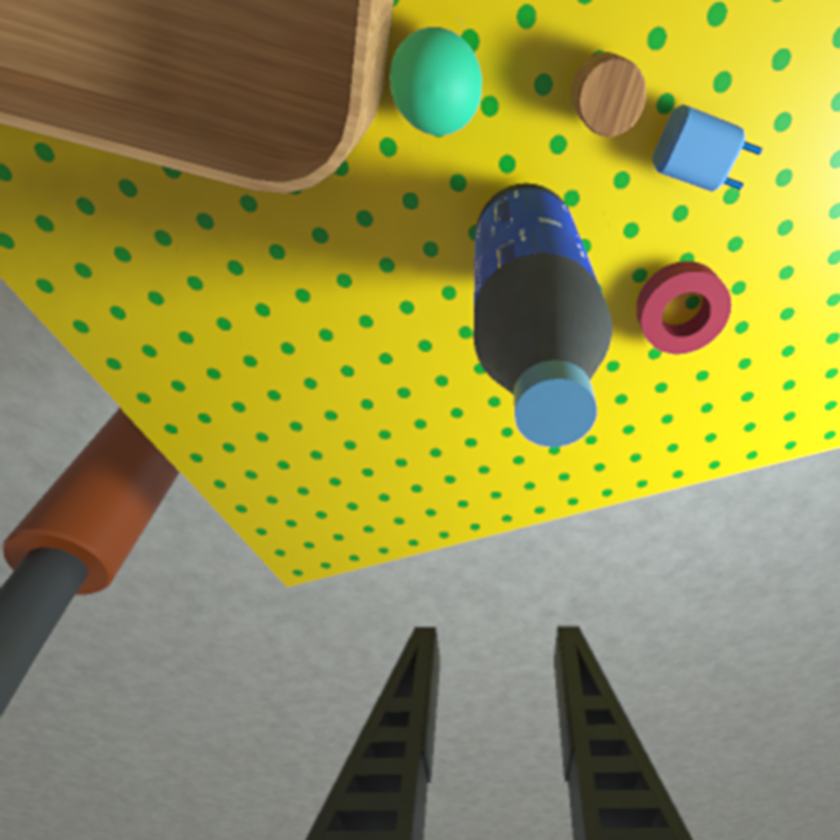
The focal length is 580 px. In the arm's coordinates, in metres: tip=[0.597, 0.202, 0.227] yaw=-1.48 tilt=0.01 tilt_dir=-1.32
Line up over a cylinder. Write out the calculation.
Cylinder: pixel (609, 93)
Where the gripper would land: (489, 343)
Error right in the picture: about 0.062 m
Error up in the picture: about 0.075 m
Picture right, in the arm's axes = (cos(yaw), sin(yaw)) = (cos(-1.48), sin(-1.48)) = (0.091, -0.996)
Picture up, in the arm's axes = (-sin(yaw), cos(yaw)) = (0.996, 0.091)
Move = error right * picture right + error up * picture up = 0.062 * (0.091, -0.996) + 0.075 * (0.996, 0.091) = (0.080, -0.055) m
New position = tip + move = (0.597, 0.202) + (0.080, -0.055) = (0.677, 0.147) m
Distance to move = sqrt(0.080^2 + (-0.055)^2) = 0.097 m
Lined up already (within 0.02 m)? 0.097 >= 0.02, so no
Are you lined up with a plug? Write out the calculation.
Plug: pixel (700, 148)
Where the gripper would land: (489, 343)
Error right in the picture: about 0.115 m
Error up in the picture: about 0.049 m
Picture right, in the arm's axes = (cos(yaw), sin(yaw)) = (cos(-1.48), sin(-1.48)) = (0.091, -0.996)
Picture up, in the arm's axes = (-sin(yaw), cos(yaw)) = (0.996, 0.091)
Move = error right * picture right + error up * picture up = 0.115 * (0.091, -0.996) + 0.049 * (0.996, 0.091) = (0.059, -0.110) m
New position = tip + move = (0.597, 0.202) + (0.059, -0.110) = (0.656, 0.092) m
Distance to move = sqrt(0.059^2 + (-0.110)^2) = 0.125 m
Lined up (within 0.02 m)? 0.125 >= 0.02, so no
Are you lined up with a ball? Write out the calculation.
Ball: pixel (436, 80)
Where the gripper would land: (489, 343)
Error right in the picture: about -0.023 m
Error up in the picture: about 0.081 m
Picture right, in the arm's axes = (cos(yaw), sin(yaw)) = (cos(-1.48), sin(-1.48)) = (0.091, -0.996)
Picture up, in the arm's axes = (-sin(yaw), cos(yaw)) = (0.996, 0.091)
Move = error right * picture right + error up * picture up = -0.023 * (0.091, -0.996) + 0.081 * (0.996, 0.091) = (0.079, 0.030) m
New position = tip + move = (0.597, 0.202) + (0.079, 0.030) = (0.676, 0.232) m
Distance to move = sqrt(0.079^2 + 0.030^2) = 0.085 m
Lined up (within 0.02 m)? 0.085 >= 0.02, so no
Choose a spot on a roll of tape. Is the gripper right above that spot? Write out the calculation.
Roll of tape: pixel (700, 323)
Where the gripper would land: (489, 343)
Error right in the picture: about 0.143 m
Error up in the picture: about -0.059 m, ignoring height (the point only appears above the landing spot because of the viewpoint)
Picture right, in the arm's axes = (cos(yaw), sin(yaw)) = (cos(-1.48), sin(-1.48)) = (0.091, -0.996)
Picture up, in the arm's axes = (-sin(yaw), cos(yaw)) = (0.996, 0.091)
Move = error right * picture right + error up * picture up = 0.143 * (0.091, -0.996) + (-0.059) * (0.996, 0.091) = (-0.046, -0.148) m
New position = tip + move = (0.597, 0.202) + (-0.046, -0.148) = (0.551, 0.054) m
Distance to move = sqrt((-0.046)^2 + (-0.148)^2) = 0.155 m
Lined up (within 0.02 m)? 0.155 >= 0.02, so no
